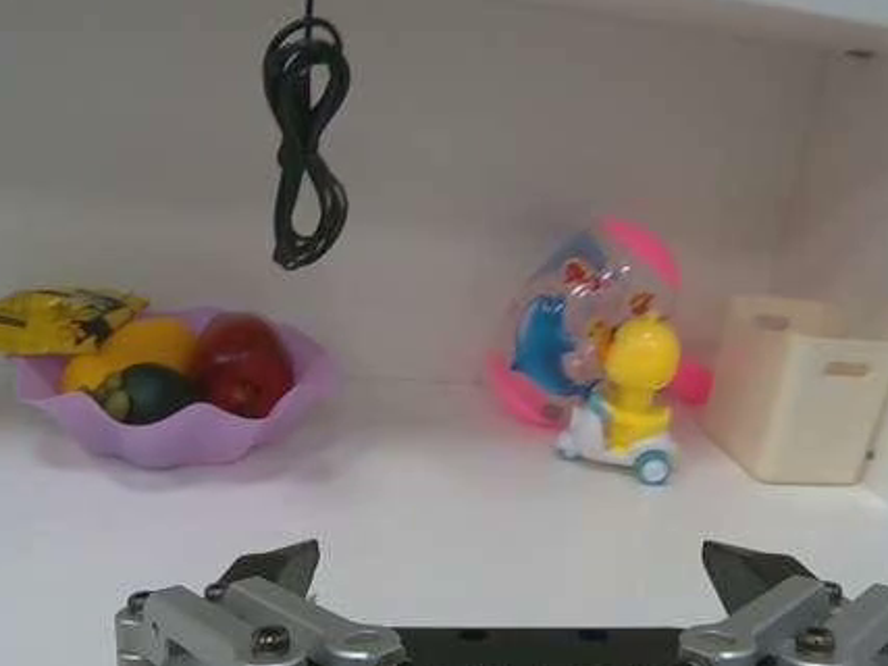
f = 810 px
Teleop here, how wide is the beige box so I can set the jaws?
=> 5 in
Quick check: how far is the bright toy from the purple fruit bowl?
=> 12 in
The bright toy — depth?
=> 23 in
